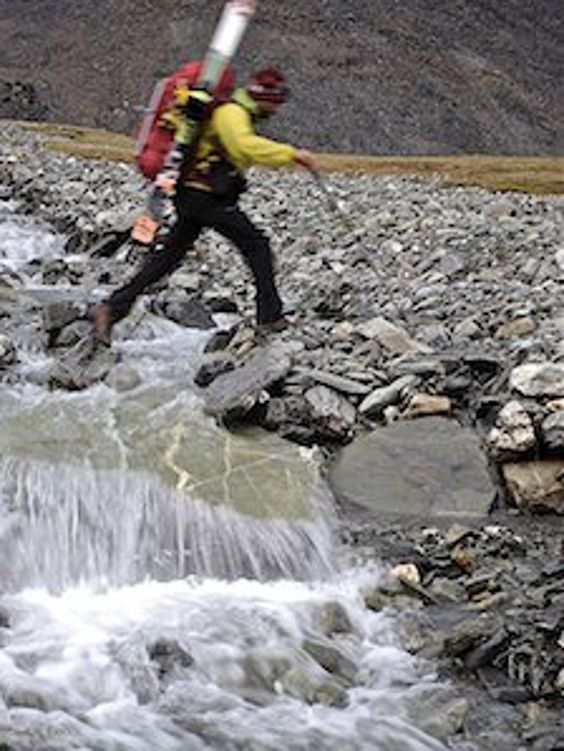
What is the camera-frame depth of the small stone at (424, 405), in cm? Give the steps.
Opposite edges: (405, 409), (451, 406)
Physical size across the view ≈ 37.0 cm
Size in the image = √((451 − 405)² + (409 − 406)²) = 46 px
Focal length ≈ 1070 px
Depth = focal length × physical size ÷ size in the image = 1070 × 37.0 ÷ 46 = 860.7 cm
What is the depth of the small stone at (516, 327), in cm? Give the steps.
Opposite edges: (496, 333), (535, 323)
Physical size across the view ≈ 35.4 cm
Size in the image = √((535 − 496)² + (333 − 323)²) = 40 px
Depth = focal length × physical size ÷ size in the image = 1070 × 35.4 ÷ 40 = 947.0 cm
